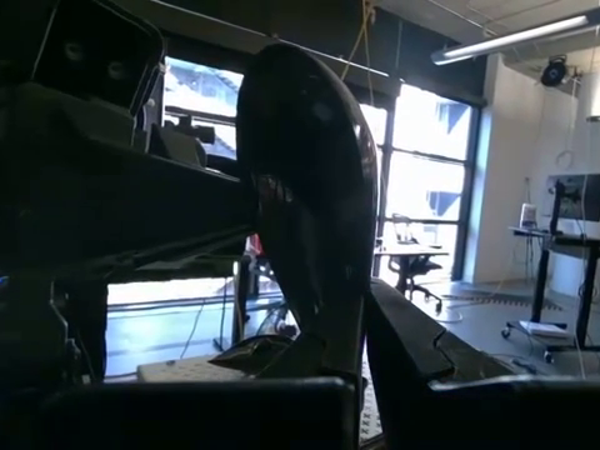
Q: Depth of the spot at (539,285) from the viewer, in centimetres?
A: 336.0
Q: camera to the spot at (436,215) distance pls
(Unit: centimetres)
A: 472.1
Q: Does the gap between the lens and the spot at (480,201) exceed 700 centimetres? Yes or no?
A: No.
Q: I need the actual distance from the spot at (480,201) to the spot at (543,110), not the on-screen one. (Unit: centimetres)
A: 149.4
